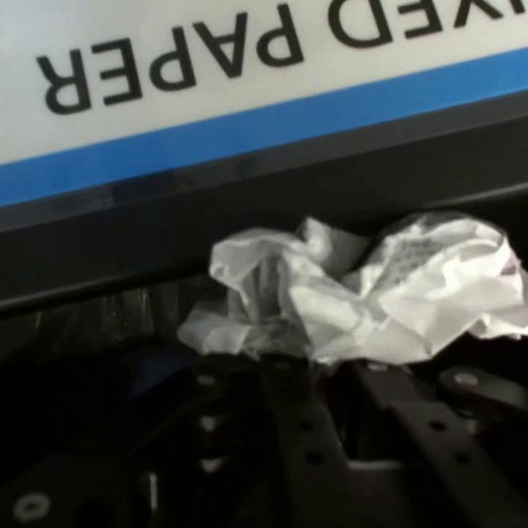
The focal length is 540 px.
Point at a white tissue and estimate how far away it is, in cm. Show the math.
Position in the image: (350, 320)
Edge pixels: (361, 237), (366, 358)
Size in pixels = √((366 - 361)² + (358 - 237)²) = 121 px
Actual size ≈ 3.1 cm
Distance = focal length × actual size / size in pixels = 540 × 3.1 / 121 = 13.8 cm
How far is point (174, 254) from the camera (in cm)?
13.0
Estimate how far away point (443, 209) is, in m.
0.13
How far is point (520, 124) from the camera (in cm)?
13.4
